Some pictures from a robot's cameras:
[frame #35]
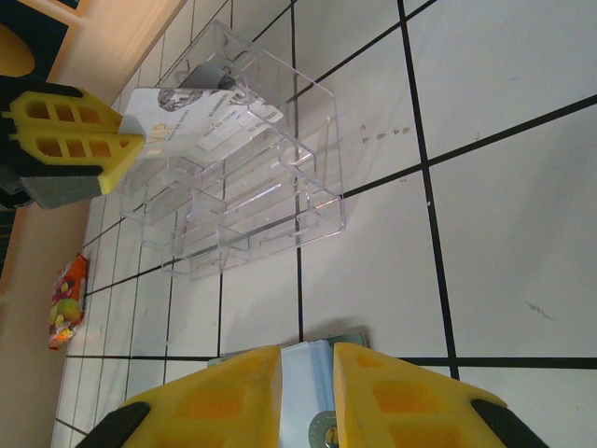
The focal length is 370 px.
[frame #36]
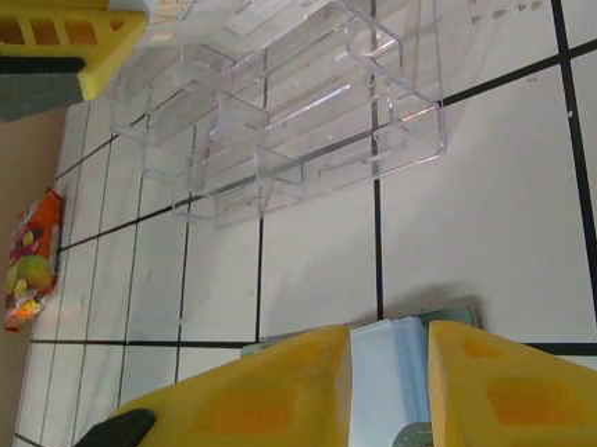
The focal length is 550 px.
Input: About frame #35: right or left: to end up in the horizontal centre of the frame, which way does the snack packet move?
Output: right
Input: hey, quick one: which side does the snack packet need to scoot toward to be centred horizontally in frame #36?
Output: right
